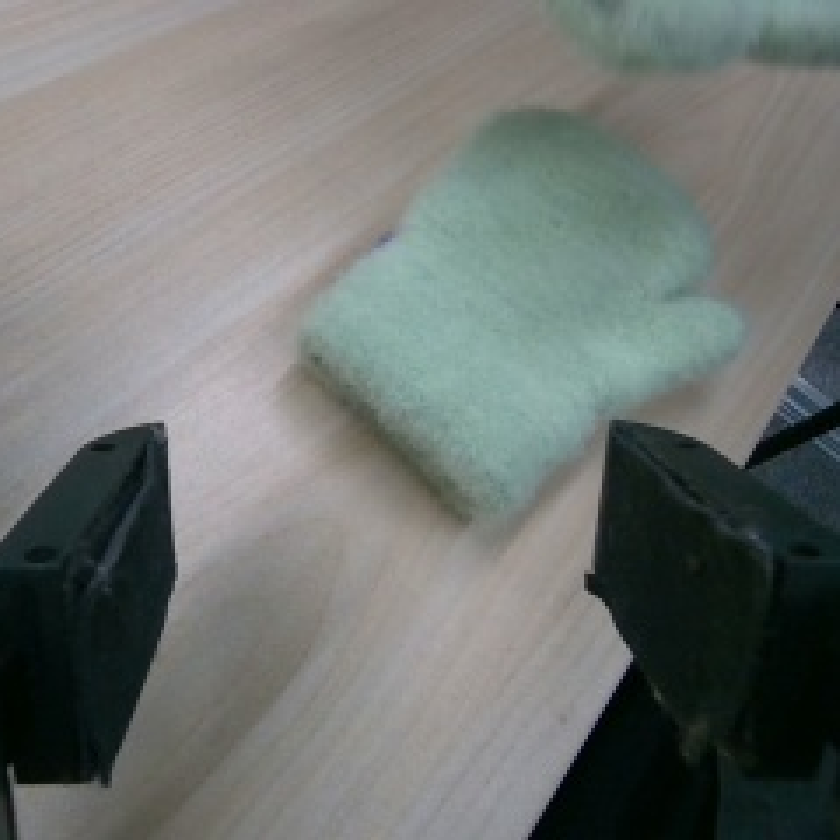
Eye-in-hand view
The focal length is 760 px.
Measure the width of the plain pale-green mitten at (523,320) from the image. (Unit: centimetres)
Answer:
6.6 cm
